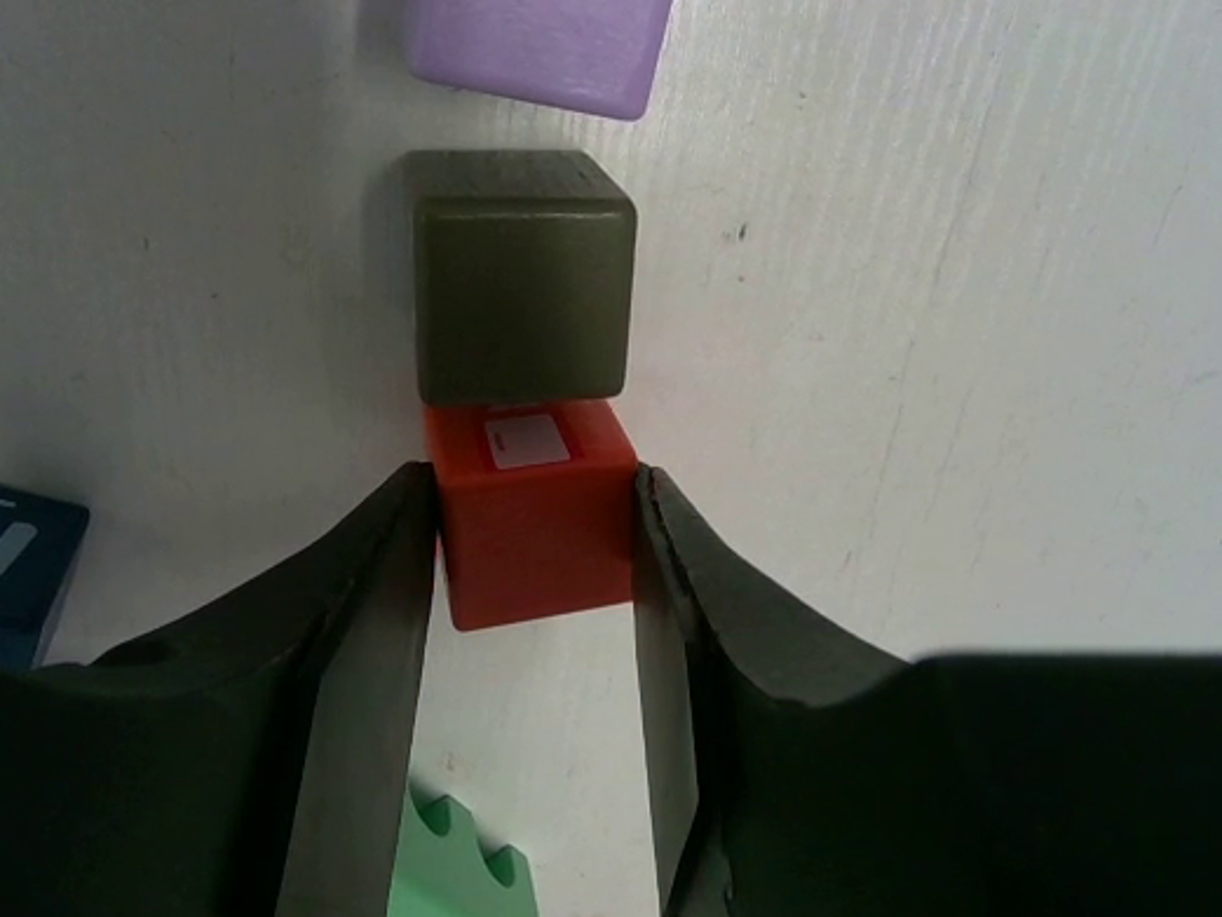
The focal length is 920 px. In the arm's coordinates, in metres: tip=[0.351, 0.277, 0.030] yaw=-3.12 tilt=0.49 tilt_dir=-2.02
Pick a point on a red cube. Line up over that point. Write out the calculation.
Red cube: pixel (535, 477)
Going straight down, the gripper lands at: (536, 486)
Gap right in the image ≈ -0.003 m
Gap up in the image ≈ 0.008 m
Image right, in the arm's axes = (cos(yaw), sin(yaw)) = (cos(-3.12), sin(-3.12)) = (-1.000, -0.022)
Image up, in the arm's axes = (-sin(yaw), cos(yaw)) = (0.022, -1.000)
Move = gap right × image right + gap up × image up = -0.003 × (-1.000, -0.022) + 0.008 × (0.022, -1.000) = (0.003, -0.008) m
Goal = tip + move = (0.351, 0.277) + (0.003, -0.008) = (0.354, 0.269) m
Length of the move = √(0.003² + (-0.008)²) = 0.009 m
Lined up before moving (within 0.02 m)? 0.009 < 0.02, so yes
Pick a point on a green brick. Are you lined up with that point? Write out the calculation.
Green brick: pixel (524, 235)
Going straight down, the gripper lands at: (536, 486)
Gap right in the image ≈ -0.004 m
Gap up in the image ≈ 0.045 m
Image right, in the arm's axes = (cos(yaw), sin(yaw)) = (cos(-3.12), sin(-3.12)) = (-1.000, -0.022)
Image up, in the arm's axes = (-sin(yaw), cos(yaw)) = (0.022, -1.000)
Move = gap right × image right + gap up × image up = -0.004 × (-1.000, -0.022) + 0.045 × (0.022, -1.000) = (0.005, -0.045) m
Goal = tip + move = (0.351, 0.277) + (0.005, -0.045) = (0.356, 0.232) m
Length of the move = √(0.005² + (-0.045)²) = 0.045 m
Lined up (within 0.02 m)? 0.045 ≥ 0.02, so no
